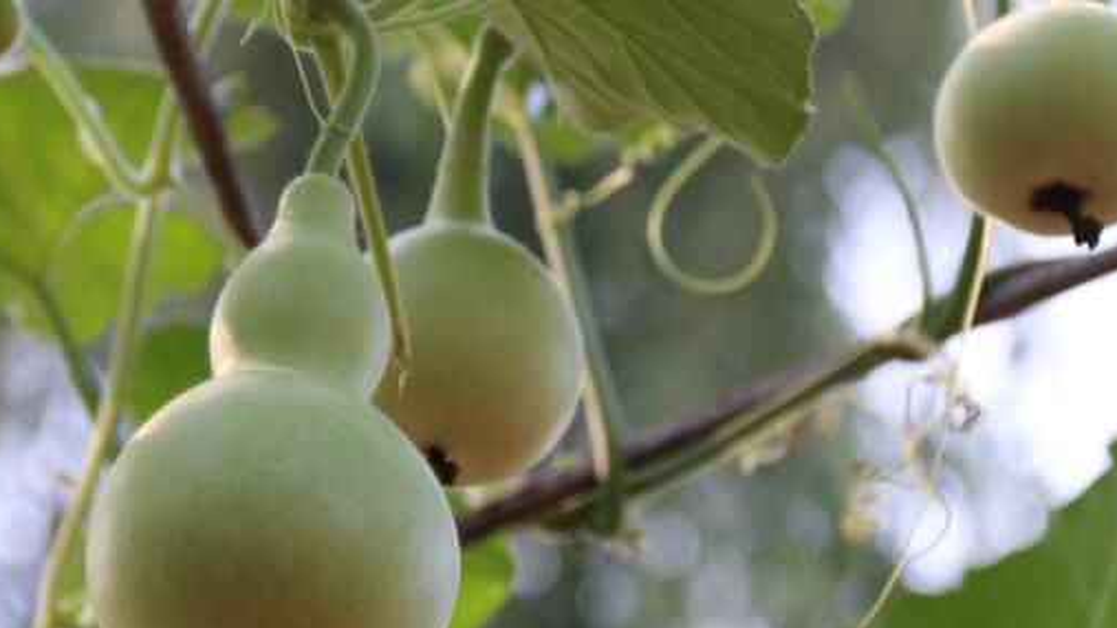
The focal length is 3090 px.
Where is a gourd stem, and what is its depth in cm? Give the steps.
Position in the image: (589, 329)
Edge pixels: (527, 117), (620, 523)
Size in pixels = sqrt((620 - 527)^2 + (523 - 117)^2) = 417 px
True size ≈ 8.9 cm
Depth = focal length * true size / size in pixels = 3090 * 8.9 / 417 = 65.9 cm
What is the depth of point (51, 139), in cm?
82.1
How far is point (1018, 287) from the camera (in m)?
0.61
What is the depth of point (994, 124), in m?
0.56
